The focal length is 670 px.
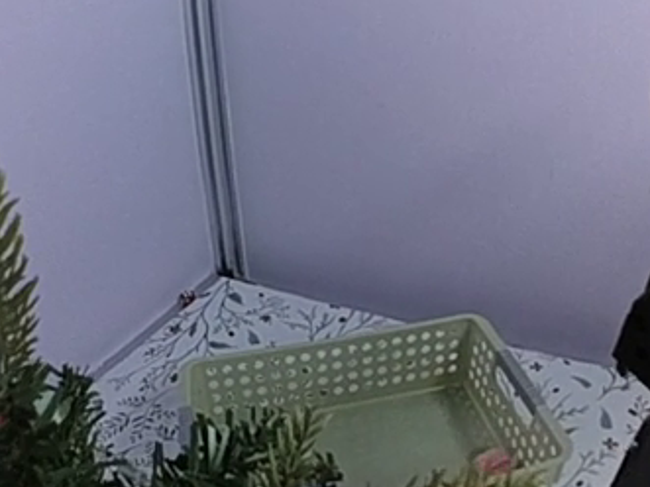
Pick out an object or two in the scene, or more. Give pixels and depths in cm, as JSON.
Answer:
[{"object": "pale green basket", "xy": [370, 381], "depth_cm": 65.7}]

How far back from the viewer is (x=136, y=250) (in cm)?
78.4

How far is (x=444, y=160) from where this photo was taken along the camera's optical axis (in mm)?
739

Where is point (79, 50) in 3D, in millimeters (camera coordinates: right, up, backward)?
(-255, 197, -641)

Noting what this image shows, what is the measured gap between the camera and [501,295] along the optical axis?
78.2 cm

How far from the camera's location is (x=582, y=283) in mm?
726

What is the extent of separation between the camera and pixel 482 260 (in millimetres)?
774

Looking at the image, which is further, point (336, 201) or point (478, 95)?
point (336, 201)

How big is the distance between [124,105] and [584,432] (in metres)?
0.60

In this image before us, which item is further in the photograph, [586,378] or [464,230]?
[464,230]

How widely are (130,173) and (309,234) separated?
249mm

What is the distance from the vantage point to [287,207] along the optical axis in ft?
2.86

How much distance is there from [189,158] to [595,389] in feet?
1.84

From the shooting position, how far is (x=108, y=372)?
28.37 inches

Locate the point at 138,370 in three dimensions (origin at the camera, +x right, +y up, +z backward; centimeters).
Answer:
(-20.8, -14.3, -72.2)

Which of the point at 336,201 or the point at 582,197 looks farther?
the point at 336,201

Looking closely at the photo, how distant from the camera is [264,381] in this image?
0.63m

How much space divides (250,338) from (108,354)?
0.17 metres
